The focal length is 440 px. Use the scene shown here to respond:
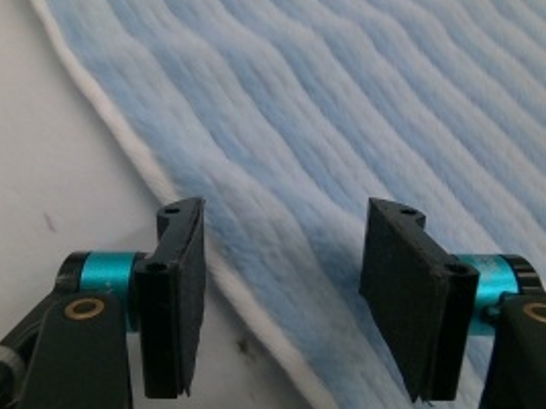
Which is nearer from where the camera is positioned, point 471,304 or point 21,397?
point 21,397

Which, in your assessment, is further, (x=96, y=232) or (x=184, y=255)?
(x=96, y=232)

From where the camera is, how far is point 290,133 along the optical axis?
0.127m

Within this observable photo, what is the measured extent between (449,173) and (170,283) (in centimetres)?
9.9

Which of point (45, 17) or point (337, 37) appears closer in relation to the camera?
point (45, 17)

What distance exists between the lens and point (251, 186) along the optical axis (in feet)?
0.346

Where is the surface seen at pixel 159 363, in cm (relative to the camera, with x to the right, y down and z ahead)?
(-1.8, 2.5, 6.9)

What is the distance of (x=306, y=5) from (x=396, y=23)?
3.7 centimetres

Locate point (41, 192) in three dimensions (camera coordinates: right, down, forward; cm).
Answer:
(-6.0, -0.3, 11.1)

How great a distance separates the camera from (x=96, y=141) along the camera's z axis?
0.401 ft

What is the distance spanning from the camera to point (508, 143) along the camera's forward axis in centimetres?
15.8

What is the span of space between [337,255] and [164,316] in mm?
47

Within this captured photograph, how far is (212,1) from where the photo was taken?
16.4cm

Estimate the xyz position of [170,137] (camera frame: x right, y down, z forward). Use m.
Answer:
(-0.027, -0.018, 0.115)

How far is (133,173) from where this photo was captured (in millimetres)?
120

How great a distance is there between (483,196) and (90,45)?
13.0 cm

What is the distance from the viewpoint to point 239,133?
12.1cm

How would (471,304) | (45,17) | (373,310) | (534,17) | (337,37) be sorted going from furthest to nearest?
1. (534,17)
2. (337,37)
3. (45,17)
4. (373,310)
5. (471,304)

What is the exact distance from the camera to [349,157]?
0.419ft

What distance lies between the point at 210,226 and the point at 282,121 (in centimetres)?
4.6

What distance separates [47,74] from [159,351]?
10.1cm

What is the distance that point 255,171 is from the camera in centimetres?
11.3

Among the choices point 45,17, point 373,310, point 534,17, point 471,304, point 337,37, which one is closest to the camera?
point 471,304
